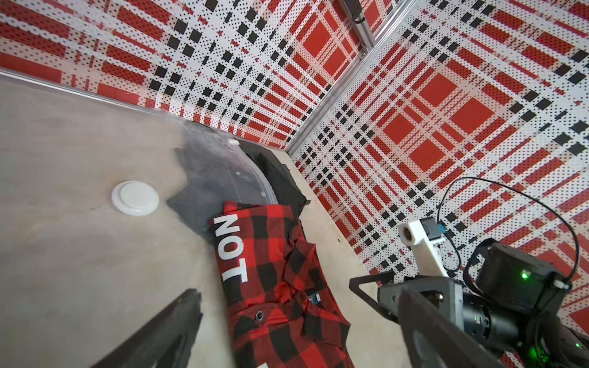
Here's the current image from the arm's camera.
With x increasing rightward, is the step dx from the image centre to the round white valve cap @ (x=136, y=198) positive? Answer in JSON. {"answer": "no"}
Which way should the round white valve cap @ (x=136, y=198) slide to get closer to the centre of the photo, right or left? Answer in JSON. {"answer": "right"}
